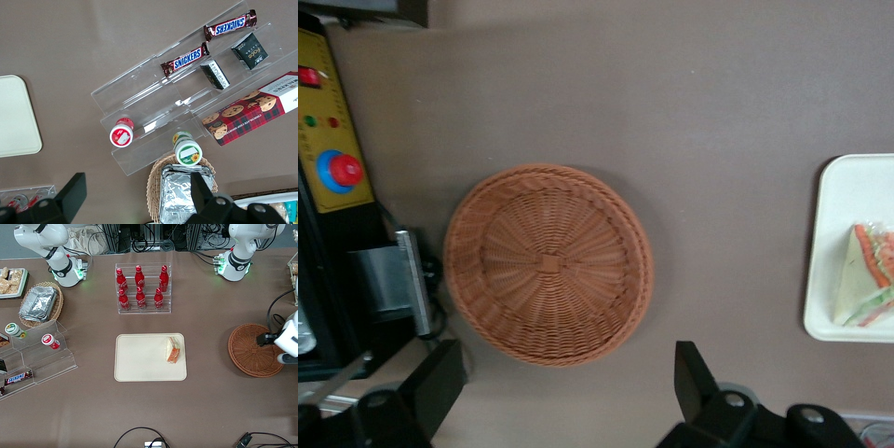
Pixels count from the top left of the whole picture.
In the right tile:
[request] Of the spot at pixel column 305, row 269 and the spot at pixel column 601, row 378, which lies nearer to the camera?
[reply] Weighing the spot at pixel column 305, row 269 against the spot at pixel column 601, row 378 for camera distance, the nearer is the spot at pixel column 305, row 269.
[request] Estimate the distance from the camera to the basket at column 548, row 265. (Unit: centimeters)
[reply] The basket at column 548, row 265 lies at roughly 53.1 centimetres from the camera.
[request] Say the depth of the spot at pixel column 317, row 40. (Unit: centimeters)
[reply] Measured from the camera, the spot at pixel column 317, row 40 is 47.9 centimetres away.
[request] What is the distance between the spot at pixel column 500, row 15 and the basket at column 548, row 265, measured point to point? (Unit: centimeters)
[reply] The segment joining the spot at pixel column 500, row 15 and the basket at column 548, row 265 has a length of 34.4 centimetres.
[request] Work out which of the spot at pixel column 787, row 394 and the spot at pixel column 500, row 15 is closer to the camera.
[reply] In this photo, of the spot at pixel column 787, row 394 and the spot at pixel column 500, row 15, the one closer to the camera is the spot at pixel column 500, row 15.
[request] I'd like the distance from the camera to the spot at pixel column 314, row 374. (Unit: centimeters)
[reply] The photo places the spot at pixel column 314, row 374 at a depth of 49.0 centimetres.
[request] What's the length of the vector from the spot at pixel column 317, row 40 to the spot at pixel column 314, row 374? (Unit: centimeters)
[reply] Taking depth into account, the spot at pixel column 317, row 40 and the spot at pixel column 314, row 374 are 44.6 centimetres apart.
